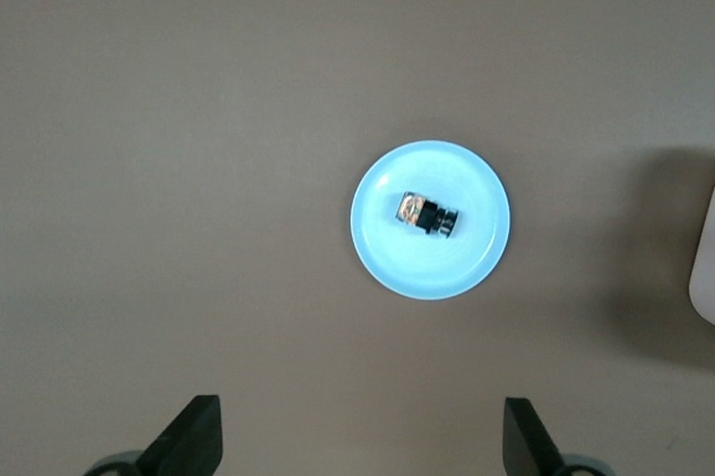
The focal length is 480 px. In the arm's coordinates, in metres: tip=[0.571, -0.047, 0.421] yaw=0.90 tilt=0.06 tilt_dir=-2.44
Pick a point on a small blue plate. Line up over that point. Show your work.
Small blue plate: at (418, 264)
Where the gripper would land: (404, 266)
Error right in the image ≈ 0.016 m
Error up in the image ≈ 0.002 m
Image right, in the arm's axes = (cos(yaw), sin(yaw)) = (cos(0.90), sin(0.90)) = (0.622, 0.783)
Image up, in the arm's axes = (-sin(yaw), cos(yaw)) = (-0.783, 0.622)
Move = error right × image right + error up × image up = 0.016 × (0.622, 0.783) + 0.002 × (-0.783, 0.622) = (0.008, 0.014) m
Goal = tip + move = (0.571, -0.047) + (0.008, 0.014) = (0.579, -0.033) m
Length of the move = √(0.008² + 0.014²) = 0.016 m
Lined up before the move (within 0.02 m)? 0.016 < 0.02, so yes
